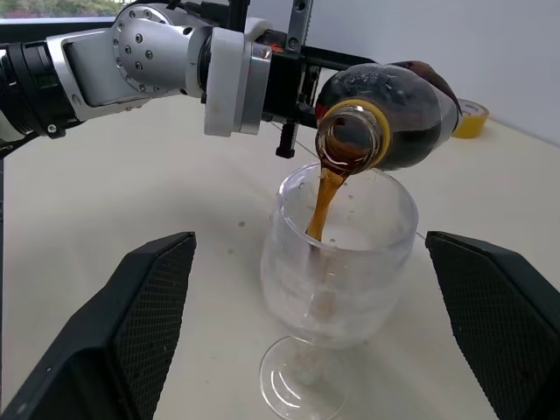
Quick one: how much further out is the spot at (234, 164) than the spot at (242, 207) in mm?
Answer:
By about 64 mm.
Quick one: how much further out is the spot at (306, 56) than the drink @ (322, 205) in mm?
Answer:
By about 24 mm.
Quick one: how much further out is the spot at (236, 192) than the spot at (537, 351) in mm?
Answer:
By about 354 mm.
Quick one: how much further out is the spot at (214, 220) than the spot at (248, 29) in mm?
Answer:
By about 190 mm.
